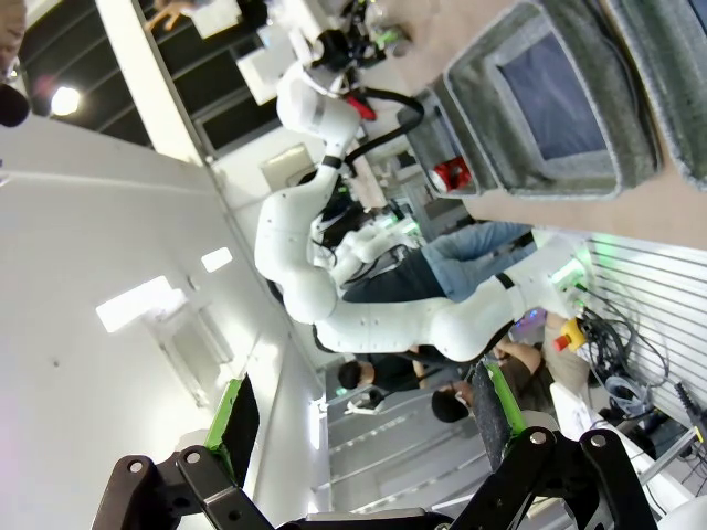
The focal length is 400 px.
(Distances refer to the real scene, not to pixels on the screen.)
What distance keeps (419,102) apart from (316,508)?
359.5 centimetres

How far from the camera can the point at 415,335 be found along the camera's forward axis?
35.26 inches

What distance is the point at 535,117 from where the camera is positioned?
51.4cm

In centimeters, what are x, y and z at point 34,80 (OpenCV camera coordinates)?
(-491.0, -306.4, 437.4)

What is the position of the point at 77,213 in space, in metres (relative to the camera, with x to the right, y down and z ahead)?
(-1.858, -0.428, 2.325)

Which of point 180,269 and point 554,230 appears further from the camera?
point 180,269

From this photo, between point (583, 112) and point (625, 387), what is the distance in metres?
0.686

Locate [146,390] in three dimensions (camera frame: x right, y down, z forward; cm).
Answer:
(-122.5, 69.1, 218.0)

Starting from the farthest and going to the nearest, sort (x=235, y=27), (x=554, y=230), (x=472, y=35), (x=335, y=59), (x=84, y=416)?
1. (x=235, y=27)
2. (x=84, y=416)
3. (x=554, y=230)
4. (x=335, y=59)
5. (x=472, y=35)

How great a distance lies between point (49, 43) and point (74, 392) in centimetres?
607.1

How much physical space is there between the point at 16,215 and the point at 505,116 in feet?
7.803

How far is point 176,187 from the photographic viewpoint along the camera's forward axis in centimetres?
437.7

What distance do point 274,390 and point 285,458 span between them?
33.79 inches

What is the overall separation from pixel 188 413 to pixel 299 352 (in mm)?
3242

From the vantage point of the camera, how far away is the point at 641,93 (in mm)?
300

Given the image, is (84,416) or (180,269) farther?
(180,269)

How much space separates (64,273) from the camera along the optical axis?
6.395ft

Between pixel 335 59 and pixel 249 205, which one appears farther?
pixel 249 205

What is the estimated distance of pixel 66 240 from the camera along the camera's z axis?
2.091 meters

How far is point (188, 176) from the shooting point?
4964 millimetres

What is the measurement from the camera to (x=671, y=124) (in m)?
0.223

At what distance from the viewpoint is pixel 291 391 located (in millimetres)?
4518

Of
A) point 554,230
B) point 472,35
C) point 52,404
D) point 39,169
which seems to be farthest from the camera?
point 39,169
